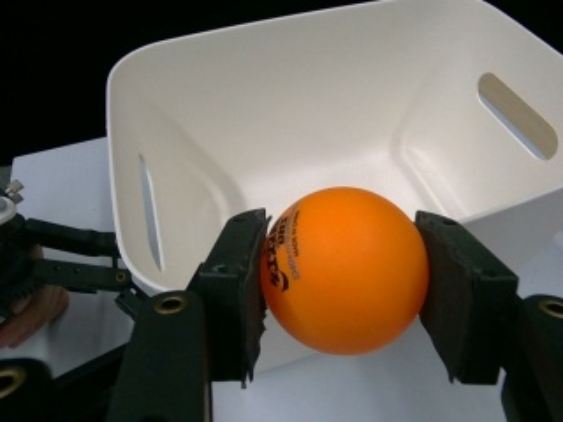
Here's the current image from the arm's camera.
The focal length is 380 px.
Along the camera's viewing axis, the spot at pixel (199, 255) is 298 millimeters out.
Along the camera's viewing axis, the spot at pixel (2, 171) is 1082 millimeters out.
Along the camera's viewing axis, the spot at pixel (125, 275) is 226 millimeters out.
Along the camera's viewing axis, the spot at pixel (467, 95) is 297 millimeters out.
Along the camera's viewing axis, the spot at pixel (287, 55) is 275 millimeters out.
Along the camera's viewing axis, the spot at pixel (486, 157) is 294 millimeters out.
